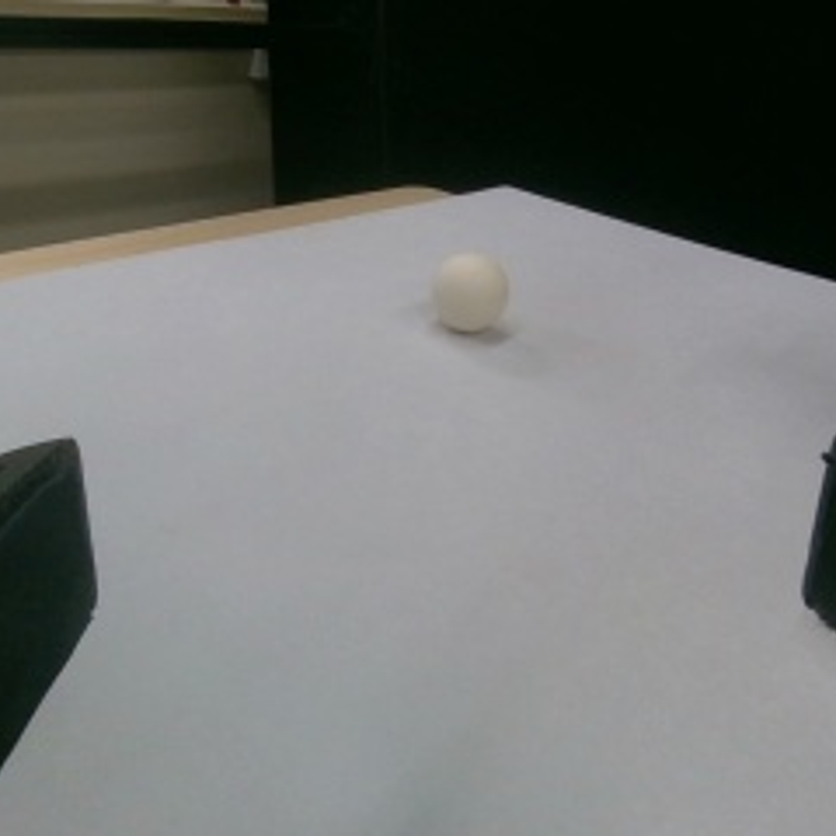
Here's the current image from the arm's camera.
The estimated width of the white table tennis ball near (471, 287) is 3.6 centimeters.
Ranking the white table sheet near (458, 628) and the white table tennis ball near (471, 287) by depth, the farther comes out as the white table tennis ball.
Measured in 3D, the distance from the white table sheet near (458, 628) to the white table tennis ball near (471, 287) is 20.1 centimeters.
